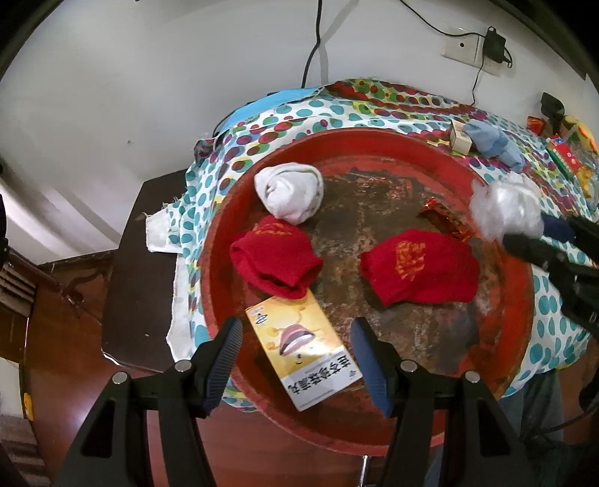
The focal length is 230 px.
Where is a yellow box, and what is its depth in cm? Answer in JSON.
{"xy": [303, 354], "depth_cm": 14.7}
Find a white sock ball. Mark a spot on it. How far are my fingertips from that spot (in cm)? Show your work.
Where the fingertips would meet: pixel (295, 318), depth ≈ 13.1 cm
White sock ball: pixel (290, 193), depth ≈ 16.6 cm
Ahead = object depth − fingertip depth = 16.6 − 13.1 = 3.5 cm
Right of the fingertips ≈ -0.4 cm
Down from the fingertips ≈ -8.3 cm
Total distance = √(ahead² + right² + down²) = √(3.5² + (-0.4)² + (-8.3)²) = 9.0 cm
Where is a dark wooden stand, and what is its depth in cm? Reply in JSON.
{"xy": [142, 262], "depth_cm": 41.0}
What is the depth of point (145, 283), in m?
0.39
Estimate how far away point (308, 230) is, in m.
0.23
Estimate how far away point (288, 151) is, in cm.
23.5
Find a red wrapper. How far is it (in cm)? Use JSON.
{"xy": [447, 223], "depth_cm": 19.5}
